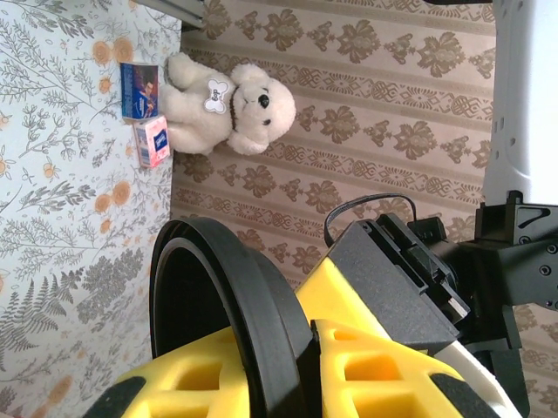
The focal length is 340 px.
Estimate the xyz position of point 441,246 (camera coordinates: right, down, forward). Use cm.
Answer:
(11.2, 2.6, 23.7)

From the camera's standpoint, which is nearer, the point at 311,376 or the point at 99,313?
the point at 311,376

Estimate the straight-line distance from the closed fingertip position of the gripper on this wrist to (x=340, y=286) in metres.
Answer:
0.03

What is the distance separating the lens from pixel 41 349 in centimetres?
44.6

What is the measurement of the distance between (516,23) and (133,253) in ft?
1.97

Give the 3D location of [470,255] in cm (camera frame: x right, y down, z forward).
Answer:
(13.1, 3.3, 23.5)

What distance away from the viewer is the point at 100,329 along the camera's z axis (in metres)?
0.56

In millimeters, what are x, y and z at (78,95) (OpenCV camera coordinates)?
(-245, -137, 406)

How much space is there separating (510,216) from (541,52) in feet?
0.36

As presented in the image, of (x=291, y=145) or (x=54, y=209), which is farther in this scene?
(x=291, y=145)

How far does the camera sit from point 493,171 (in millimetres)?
243

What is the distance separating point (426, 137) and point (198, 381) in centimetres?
60.8

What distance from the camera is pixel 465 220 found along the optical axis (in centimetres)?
61.4

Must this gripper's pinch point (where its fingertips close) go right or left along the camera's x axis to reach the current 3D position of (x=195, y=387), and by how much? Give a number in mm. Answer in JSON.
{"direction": "left", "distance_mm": 19}

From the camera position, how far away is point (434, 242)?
24.1 cm

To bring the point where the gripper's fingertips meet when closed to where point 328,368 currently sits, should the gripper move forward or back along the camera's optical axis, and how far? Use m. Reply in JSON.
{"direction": "back", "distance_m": 0.027}

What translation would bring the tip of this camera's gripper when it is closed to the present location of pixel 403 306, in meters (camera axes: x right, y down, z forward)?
(0.043, 0.000, 0.030)

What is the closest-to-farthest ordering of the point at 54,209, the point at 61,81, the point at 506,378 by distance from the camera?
the point at 506,378 < the point at 61,81 < the point at 54,209

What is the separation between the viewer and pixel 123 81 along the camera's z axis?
1.527 ft

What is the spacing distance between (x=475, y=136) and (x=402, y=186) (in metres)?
0.14

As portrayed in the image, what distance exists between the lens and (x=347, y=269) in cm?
12.3

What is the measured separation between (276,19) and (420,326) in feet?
2.00

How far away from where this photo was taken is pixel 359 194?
65.0 centimetres

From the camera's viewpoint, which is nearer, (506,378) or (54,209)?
(506,378)

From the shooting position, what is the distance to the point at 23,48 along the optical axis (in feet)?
1.09

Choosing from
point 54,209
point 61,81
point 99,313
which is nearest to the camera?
point 61,81

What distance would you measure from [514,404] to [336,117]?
500 mm
